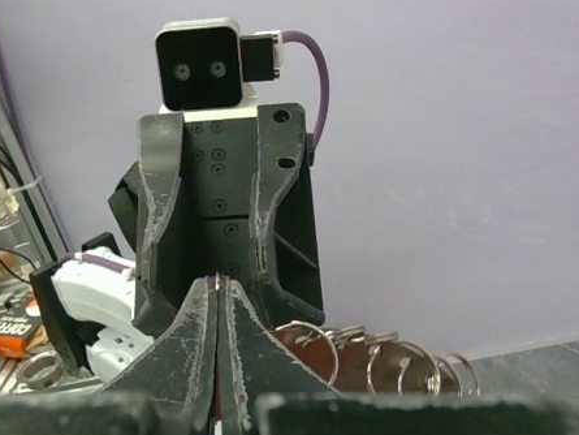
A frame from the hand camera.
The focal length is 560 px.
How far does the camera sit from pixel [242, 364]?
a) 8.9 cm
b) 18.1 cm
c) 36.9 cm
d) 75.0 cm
a)
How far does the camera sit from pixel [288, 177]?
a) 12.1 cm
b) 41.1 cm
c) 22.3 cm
c)
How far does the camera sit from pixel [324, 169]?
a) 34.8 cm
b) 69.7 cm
b)
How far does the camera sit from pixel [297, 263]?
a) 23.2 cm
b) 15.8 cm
a)
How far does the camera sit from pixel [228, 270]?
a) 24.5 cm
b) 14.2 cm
a)
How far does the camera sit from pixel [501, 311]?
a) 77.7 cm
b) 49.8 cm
a)
